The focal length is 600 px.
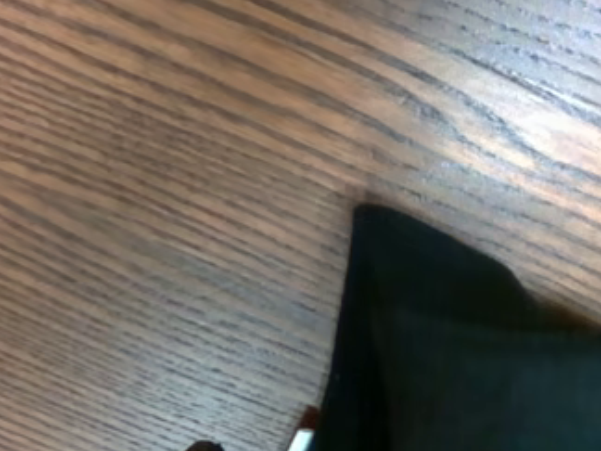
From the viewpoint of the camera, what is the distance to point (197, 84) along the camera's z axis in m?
0.153

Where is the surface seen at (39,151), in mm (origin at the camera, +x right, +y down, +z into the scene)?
(-66, -19, 161)

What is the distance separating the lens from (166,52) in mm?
152

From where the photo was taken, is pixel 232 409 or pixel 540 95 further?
pixel 232 409

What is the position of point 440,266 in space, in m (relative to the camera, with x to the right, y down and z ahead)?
(0.037, 0.011, 0.155)

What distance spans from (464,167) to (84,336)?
0.114 m

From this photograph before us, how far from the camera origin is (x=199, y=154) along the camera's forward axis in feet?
0.515

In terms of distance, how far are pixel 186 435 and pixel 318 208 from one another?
0.257ft

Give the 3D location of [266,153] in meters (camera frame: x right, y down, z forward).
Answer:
(-0.008, -0.018, 0.155)

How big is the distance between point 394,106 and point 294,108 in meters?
0.025

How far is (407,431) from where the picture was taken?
0.547 ft

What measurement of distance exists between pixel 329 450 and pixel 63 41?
0.129m

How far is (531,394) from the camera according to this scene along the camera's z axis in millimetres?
159

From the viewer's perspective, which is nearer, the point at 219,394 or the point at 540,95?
the point at 540,95

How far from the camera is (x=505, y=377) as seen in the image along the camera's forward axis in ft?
0.523

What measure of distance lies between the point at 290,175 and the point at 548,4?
2.89 inches

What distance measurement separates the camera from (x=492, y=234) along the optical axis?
0.153 metres

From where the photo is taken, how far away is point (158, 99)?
15.5cm

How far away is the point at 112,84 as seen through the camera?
0.510ft

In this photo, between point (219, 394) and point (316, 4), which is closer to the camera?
point (316, 4)

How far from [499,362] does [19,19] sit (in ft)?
0.492
